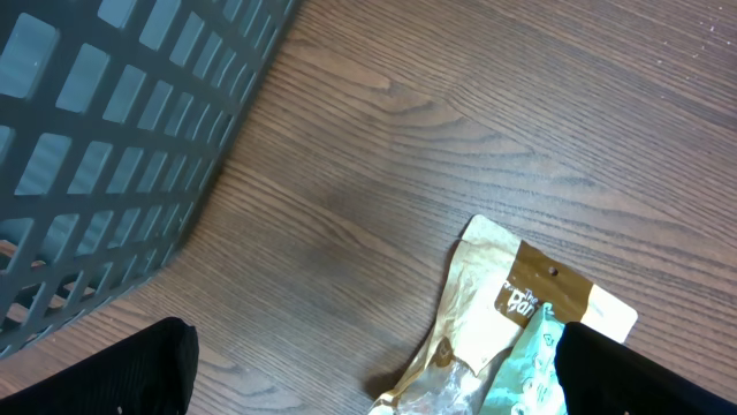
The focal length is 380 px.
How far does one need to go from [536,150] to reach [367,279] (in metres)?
0.18

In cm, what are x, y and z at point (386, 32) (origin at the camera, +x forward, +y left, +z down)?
(31.8, -1.3, -15.0)

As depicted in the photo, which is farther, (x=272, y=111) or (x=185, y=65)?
(x=272, y=111)

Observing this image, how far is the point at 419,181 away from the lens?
31.8 cm

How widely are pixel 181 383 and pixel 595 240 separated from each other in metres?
0.32

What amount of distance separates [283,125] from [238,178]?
6.2cm

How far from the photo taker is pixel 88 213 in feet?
0.58

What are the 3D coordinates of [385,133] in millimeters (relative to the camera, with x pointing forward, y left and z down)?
(319, -12, -65)

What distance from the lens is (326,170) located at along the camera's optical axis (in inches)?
12.76

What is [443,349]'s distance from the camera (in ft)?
0.94

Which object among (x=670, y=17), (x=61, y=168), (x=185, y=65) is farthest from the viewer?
(x=670, y=17)

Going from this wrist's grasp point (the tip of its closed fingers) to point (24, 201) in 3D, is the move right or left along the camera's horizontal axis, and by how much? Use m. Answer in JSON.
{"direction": "left", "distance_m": 0.130}

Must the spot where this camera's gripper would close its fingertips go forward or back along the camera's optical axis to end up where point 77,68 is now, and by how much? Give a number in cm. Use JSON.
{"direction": "forward", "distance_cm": 4.1}

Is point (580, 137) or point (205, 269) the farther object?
point (205, 269)

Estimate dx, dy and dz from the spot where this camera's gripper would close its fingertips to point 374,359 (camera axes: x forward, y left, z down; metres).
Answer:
(0.229, -0.005, 0.097)

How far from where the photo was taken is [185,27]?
18.5 centimetres

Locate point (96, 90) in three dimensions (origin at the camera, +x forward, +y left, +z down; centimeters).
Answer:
(14.9, 11.1, -4.8)

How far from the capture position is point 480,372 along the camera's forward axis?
0.28 m

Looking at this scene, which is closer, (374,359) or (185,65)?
(185,65)

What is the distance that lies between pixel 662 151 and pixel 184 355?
14.26 inches

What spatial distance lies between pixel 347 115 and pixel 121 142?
7.14 inches

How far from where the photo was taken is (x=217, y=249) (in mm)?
334

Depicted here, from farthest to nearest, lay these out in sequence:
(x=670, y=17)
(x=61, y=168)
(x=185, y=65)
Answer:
(x=670, y=17) → (x=185, y=65) → (x=61, y=168)

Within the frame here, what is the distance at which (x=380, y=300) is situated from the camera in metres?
0.32

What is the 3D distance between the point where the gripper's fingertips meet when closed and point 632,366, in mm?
57

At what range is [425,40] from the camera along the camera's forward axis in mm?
315

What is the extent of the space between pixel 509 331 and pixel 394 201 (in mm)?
136
